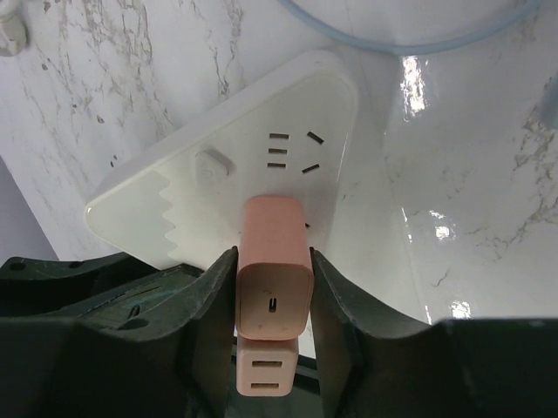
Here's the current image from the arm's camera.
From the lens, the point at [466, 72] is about 12.2 centimetres away.
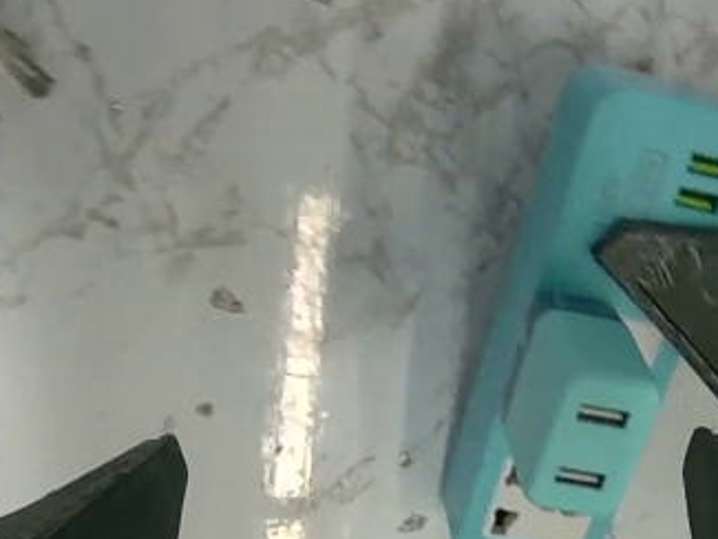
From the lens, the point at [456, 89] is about 26.8 centimetres away.
